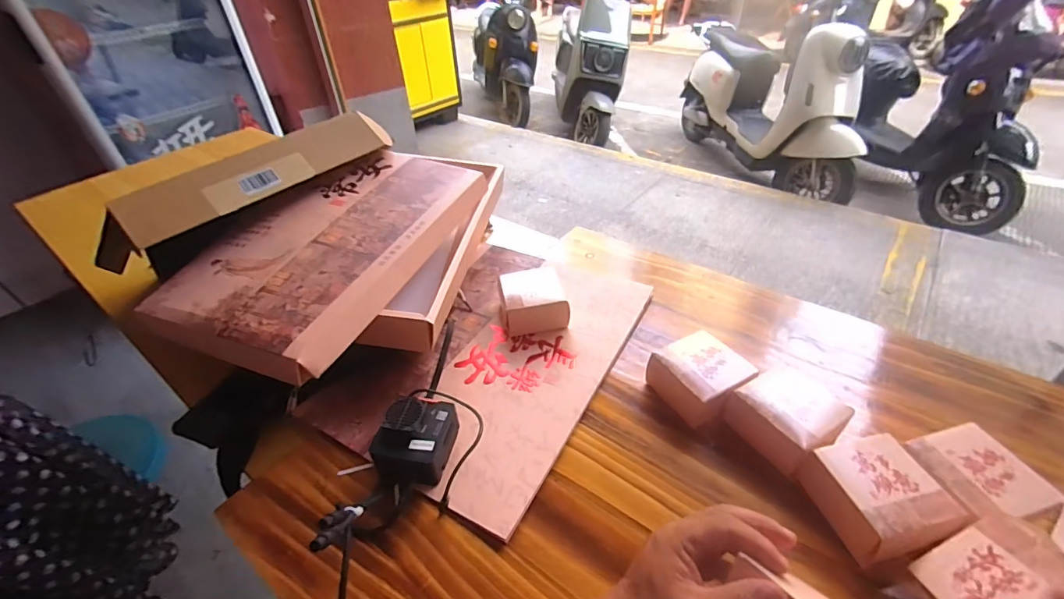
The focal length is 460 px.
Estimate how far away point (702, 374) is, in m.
0.512
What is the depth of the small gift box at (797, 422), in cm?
49.7
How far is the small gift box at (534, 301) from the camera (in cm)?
65.6
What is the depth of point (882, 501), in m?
0.392
